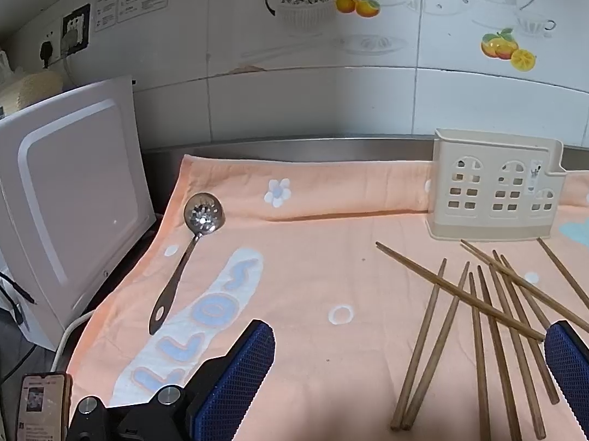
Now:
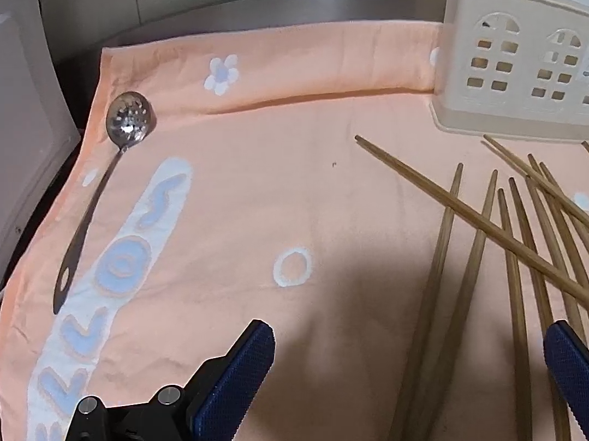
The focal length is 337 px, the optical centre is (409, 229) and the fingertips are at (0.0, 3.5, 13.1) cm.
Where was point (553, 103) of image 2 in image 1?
[509, 213]
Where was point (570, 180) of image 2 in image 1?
[523, 264]
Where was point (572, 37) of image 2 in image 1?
[517, 165]
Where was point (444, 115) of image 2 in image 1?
[435, 228]
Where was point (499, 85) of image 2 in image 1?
[470, 204]
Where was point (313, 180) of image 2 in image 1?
[350, 268]
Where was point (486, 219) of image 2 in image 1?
[460, 289]
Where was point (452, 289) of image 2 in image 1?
[437, 327]
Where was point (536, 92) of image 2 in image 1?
[496, 207]
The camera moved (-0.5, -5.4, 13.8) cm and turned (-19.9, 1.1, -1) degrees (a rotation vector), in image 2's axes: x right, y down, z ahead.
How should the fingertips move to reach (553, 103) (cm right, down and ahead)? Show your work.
In image 1: (509, 213)
Lens distortion: too large to triangulate
Depth by eye ≈ 28.6 cm
Right of the camera ≈ 13.8 cm
Down from the camera ≈ -12.1 cm
From the fingertips = (right, down, depth) − fingertips = (13.8, -12.1, 28.6) − (0.0, 3.5, 13.1) = (13.8, -15.6, 15.5) cm
Would the fingertips close on that exact spot? no
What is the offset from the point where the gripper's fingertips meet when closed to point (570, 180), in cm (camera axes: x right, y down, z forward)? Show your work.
In image 1: (523, 264)
Lens distortion: too large to triangulate
Depth by eye ≈ 28.1 cm
Right of the camera ≈ 14.7 cm
Down from the camera ≈ -4.5 cm
From the fingertips = (right, down, depth) − fingertips = (14.7, -4.5, 28.1) − (0.0, 3.5, 13.1) = (14.7, -8.0, 15.0) cm
Would the fingertips close on that exact spot? no
